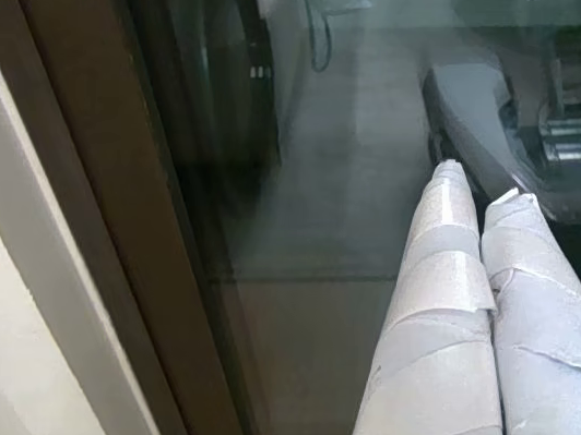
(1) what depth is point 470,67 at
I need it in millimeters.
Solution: 588 millimeters.
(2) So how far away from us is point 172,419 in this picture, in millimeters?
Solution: 875 millimeters.
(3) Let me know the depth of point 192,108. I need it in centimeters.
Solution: 63.1 centimeters.
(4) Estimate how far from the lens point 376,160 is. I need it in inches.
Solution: 25.7 inches.
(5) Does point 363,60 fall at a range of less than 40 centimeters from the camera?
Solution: No.
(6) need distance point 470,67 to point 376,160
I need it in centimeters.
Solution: 12.2 centimeters.
